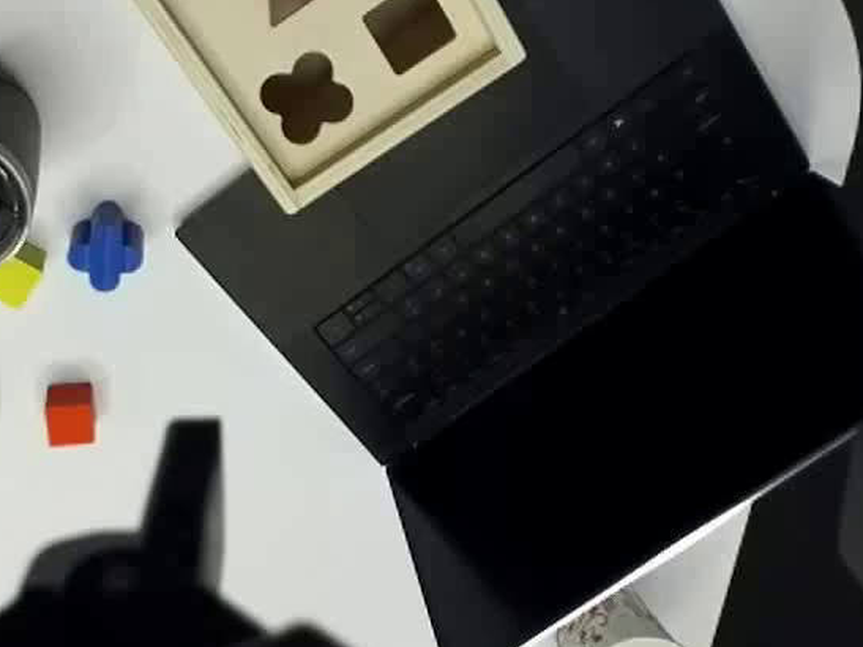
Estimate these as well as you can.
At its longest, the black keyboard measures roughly 28.7 centimetres.
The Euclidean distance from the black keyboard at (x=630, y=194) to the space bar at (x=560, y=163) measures 5.3 centimetres.
